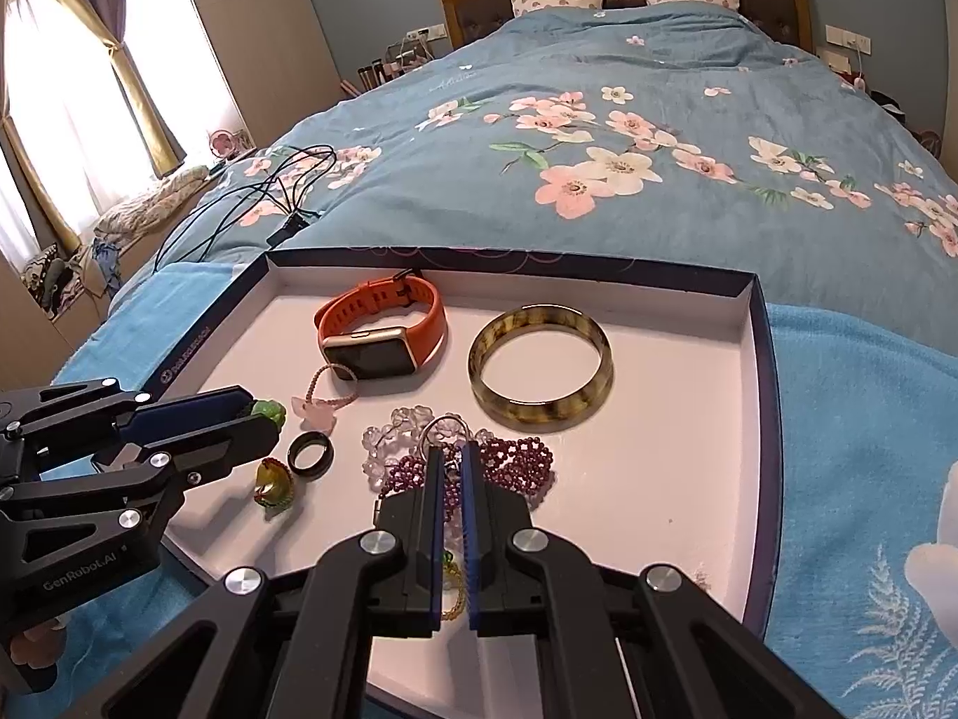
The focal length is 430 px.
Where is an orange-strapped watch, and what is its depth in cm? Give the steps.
Pixel: (389, 350)
Endpoints: (319, 345), (445, 313)
Span in the image = sqrt((445 - 319)**2 + (345 - 313)**2) = 130 px
Real span ~ 6.1 cm
Depth = focal length * real span / span in the image = 430 * 6.1 / 130 = 20.2 cm
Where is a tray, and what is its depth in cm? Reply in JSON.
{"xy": [674, 470], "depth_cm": 13.8}
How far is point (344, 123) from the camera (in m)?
1.006
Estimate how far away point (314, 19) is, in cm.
206.5
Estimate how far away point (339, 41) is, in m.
2.189
